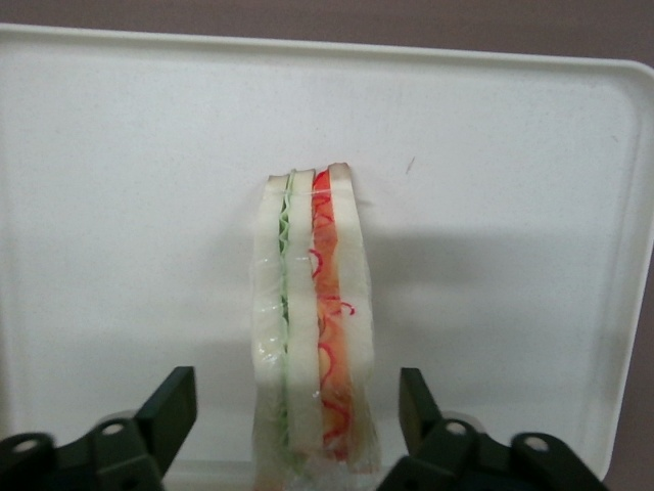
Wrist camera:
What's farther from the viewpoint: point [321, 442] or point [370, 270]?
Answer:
Point [370, 270].
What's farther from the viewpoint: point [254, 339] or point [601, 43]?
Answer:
Point [601, 43].
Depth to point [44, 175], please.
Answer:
21.6 cm.
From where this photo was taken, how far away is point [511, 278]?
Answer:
23.2 cm.
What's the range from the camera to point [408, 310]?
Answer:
23.5 cm.
